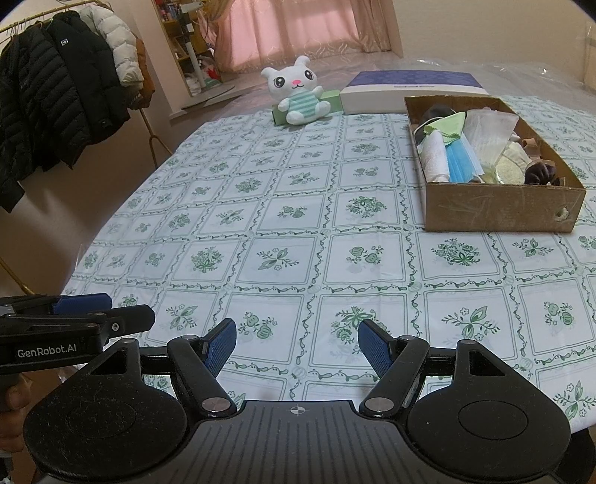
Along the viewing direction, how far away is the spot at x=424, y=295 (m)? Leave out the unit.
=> 0.237
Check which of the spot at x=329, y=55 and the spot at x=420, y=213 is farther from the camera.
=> spot at x=329, y=55
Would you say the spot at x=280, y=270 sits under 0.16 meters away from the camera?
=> No.
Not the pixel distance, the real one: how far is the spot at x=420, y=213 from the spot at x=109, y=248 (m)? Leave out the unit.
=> 0.530
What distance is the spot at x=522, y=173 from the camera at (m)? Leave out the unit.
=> 0.247
